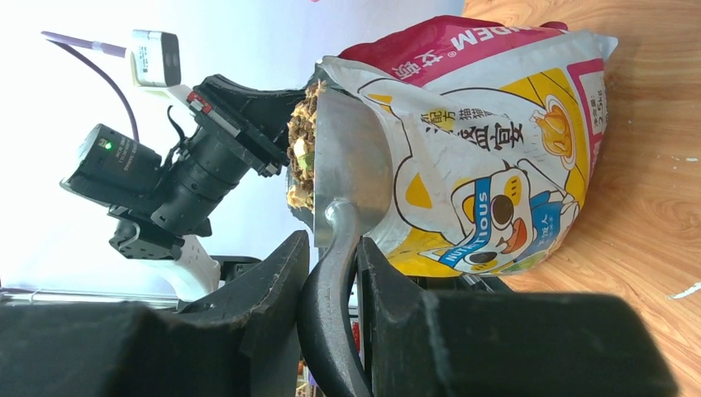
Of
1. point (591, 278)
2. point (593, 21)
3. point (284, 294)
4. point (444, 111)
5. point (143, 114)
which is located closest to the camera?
point (284, 294)

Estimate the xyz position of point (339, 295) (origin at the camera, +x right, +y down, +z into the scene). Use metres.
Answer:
(-0.002, 0.030, 0.108)

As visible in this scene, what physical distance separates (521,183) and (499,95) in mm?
72

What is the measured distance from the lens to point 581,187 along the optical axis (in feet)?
1.014

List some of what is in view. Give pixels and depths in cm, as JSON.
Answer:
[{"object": "metal scoop", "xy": [351, 153], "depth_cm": 16.5}]

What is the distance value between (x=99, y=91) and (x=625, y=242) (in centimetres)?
90.1

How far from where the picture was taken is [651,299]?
30.6 centimetres

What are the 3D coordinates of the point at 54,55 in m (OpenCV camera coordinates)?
(-0.575, -0.276, 0.690)

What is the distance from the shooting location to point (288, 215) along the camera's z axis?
862 millimetres

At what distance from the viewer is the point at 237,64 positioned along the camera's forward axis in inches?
29.47

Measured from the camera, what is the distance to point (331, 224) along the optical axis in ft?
0.497

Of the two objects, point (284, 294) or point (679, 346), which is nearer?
point (284, 294)

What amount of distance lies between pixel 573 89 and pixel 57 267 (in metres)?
1.041

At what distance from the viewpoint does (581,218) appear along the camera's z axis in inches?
15.20

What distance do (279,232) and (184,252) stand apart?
0.445 meters

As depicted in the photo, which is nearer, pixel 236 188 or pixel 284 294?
pixel 284 294

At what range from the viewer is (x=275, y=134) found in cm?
32.6

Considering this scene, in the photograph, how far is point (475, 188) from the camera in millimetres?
253
